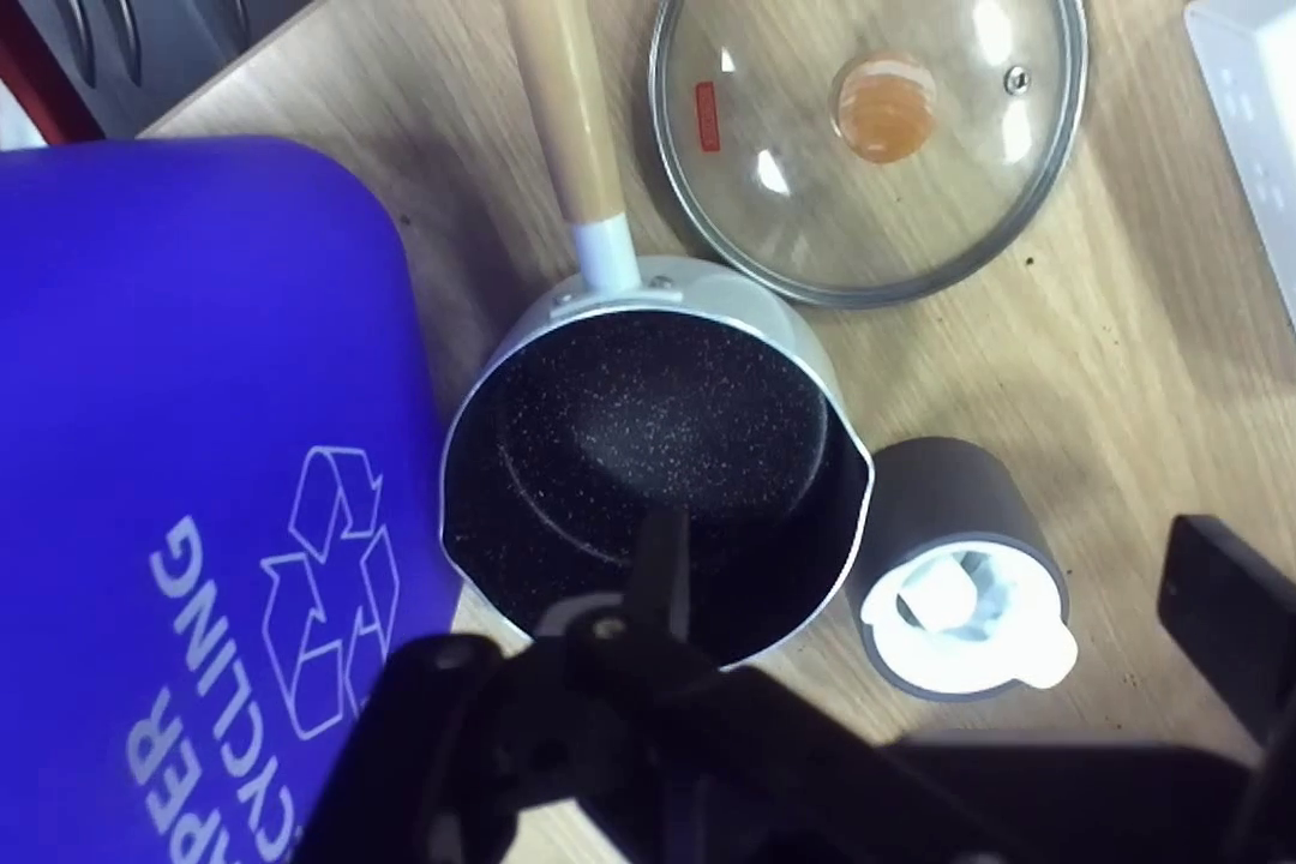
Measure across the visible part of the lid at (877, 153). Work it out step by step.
Actual span ≈ 16.8 cm
Opposite edges: (663, 153), (1067, 153)
Span in the image = 1067 − 663 = 404 px
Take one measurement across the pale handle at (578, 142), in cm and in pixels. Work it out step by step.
Actual span ≈ 2.3 cm
Opposite edges: (544, 149), (612, 136)
Span in the image = √((612 − 544)² + (149 − 136)²) = 69 px
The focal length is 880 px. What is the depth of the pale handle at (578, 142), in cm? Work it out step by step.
Distance = focal length × actual span / span in the image = 880 × 2.3 / 69 = 29.3 cm
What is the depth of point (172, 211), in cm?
23.9
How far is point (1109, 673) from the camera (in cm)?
49.2
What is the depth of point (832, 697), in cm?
49.1
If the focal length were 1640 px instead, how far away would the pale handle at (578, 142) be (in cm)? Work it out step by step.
Distance = focal length × actual span / span in the image = 1640 × 2.3 / 69 = 54.7 cm
